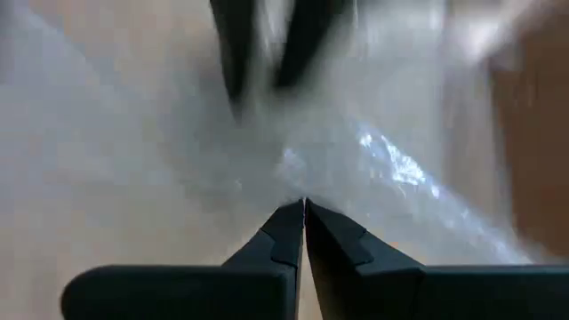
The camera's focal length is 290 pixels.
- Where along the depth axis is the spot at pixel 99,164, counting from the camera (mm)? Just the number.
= 194
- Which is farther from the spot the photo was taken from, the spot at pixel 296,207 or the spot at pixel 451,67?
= spot at pixel 451,67
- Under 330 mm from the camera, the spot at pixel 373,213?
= yes
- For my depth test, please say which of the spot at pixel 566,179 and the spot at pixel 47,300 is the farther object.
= spot at pixel 566,179
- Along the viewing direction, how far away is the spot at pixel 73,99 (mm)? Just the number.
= 196
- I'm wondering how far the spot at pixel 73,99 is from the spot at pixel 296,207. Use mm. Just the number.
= 191
